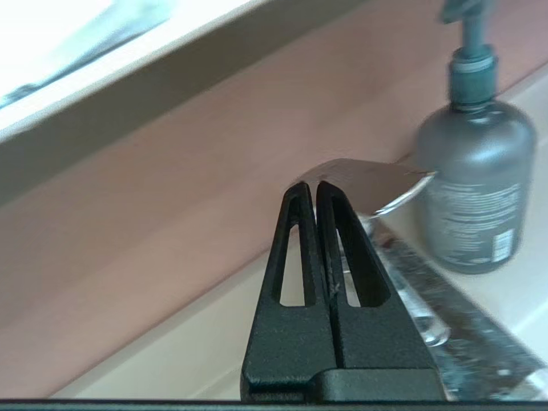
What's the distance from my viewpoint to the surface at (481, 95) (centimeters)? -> 21.7
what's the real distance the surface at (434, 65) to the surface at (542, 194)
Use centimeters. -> 16.3
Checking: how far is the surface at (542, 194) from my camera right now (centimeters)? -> 33.5
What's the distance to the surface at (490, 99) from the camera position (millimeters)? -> 221
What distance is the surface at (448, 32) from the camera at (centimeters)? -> 28.3
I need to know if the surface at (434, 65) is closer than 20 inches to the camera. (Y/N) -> Y
